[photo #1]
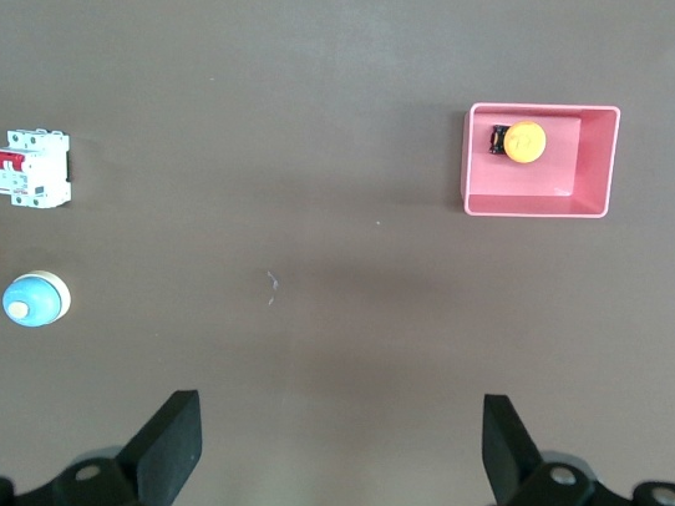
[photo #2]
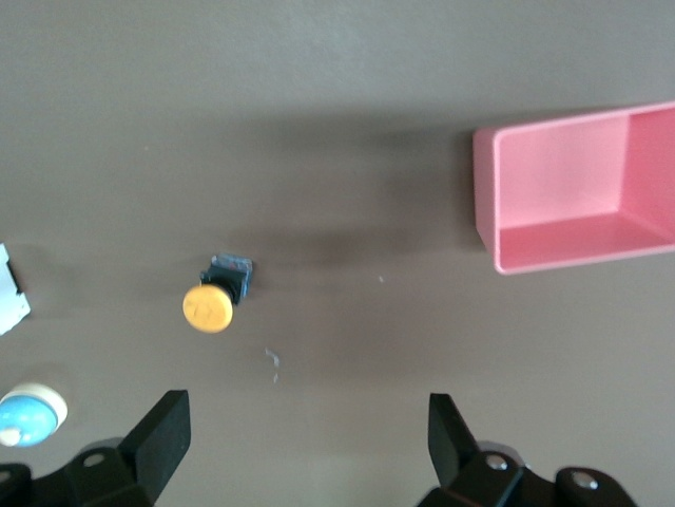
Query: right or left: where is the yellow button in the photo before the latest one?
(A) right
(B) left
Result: (A) right
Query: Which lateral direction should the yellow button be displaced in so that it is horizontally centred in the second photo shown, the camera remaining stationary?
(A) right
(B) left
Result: (A) right
